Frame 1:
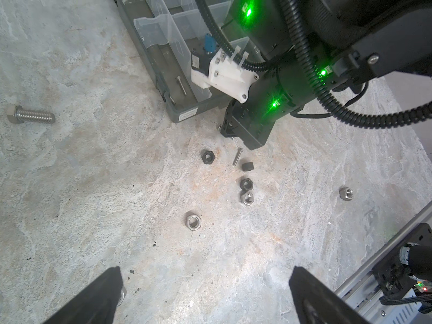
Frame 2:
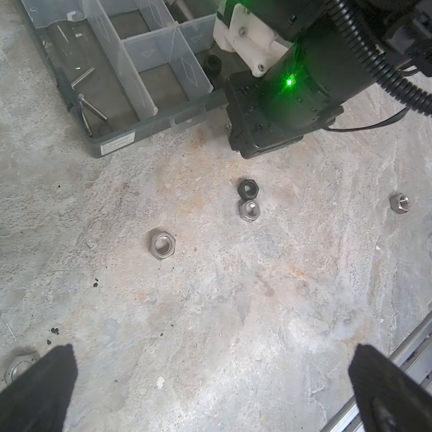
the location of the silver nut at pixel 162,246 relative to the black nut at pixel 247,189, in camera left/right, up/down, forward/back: 3.6 inches to the left, 2.1 inches down and 1.9 inches back
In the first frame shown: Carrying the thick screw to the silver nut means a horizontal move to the right in the frame.
